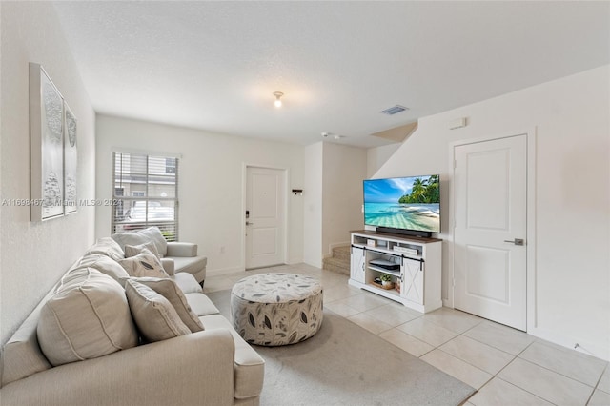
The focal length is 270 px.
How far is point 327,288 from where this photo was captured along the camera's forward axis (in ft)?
13.1

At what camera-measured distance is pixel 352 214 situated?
5641 mm

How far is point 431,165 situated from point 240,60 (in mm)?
2668

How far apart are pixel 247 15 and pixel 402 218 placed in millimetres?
3006

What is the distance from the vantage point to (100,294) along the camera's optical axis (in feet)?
3.85

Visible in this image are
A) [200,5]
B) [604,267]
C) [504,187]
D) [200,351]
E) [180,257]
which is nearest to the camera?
[200,351]

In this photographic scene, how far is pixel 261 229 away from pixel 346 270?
1.79m

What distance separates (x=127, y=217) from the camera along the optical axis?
12.8 ft

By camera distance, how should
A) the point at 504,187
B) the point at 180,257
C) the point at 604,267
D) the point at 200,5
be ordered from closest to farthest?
the point at 200,5 → the point at 604,267 → the point at 504,187 → the point at 180,257

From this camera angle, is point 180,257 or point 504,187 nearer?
point 504,187

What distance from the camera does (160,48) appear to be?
208 centimetres

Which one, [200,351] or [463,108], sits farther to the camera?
[463,108]

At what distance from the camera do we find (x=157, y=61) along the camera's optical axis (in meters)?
2.27

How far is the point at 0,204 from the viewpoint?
3.16 feet

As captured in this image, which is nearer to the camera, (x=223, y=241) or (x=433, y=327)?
(x=433, y=327)

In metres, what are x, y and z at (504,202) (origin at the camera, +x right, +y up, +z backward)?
(2.15, 0.01, -2.87)

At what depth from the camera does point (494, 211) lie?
2.95 meters

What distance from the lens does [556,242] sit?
8.23 ft

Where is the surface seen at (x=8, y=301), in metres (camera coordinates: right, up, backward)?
(-1.18, -0.39, -1.06)

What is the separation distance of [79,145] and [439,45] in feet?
10.2

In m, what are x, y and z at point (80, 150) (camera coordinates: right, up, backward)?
(-2.04, 0.48, -2.42)

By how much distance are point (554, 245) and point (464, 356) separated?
138cm

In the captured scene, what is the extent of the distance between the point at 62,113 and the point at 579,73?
4.12m
